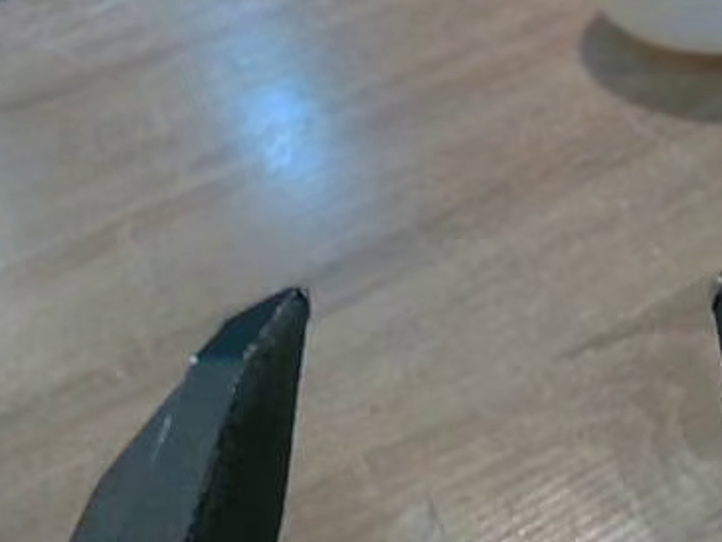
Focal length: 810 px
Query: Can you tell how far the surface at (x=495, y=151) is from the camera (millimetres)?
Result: ~341 millimetres
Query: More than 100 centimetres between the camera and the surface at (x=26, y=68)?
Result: no
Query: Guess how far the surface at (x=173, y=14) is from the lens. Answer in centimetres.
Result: ~56.5 centimetres
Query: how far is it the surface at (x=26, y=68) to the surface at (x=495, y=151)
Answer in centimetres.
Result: ~36.3 centimetres
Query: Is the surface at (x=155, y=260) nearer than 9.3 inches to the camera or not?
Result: no
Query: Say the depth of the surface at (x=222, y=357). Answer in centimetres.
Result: ~9.0 centimetres
